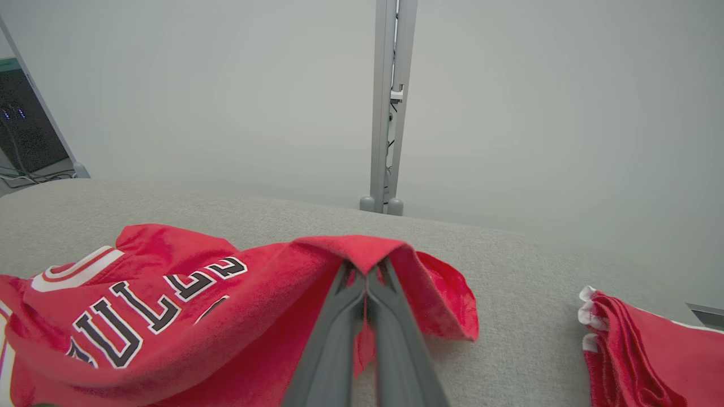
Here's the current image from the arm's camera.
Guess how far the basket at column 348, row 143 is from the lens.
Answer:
This photo doesn't show any basket.
Where in the image do you see a pale wall, and how far from the camera (in centimetres)?
Answer:
column 537, row 113, 53.6cm
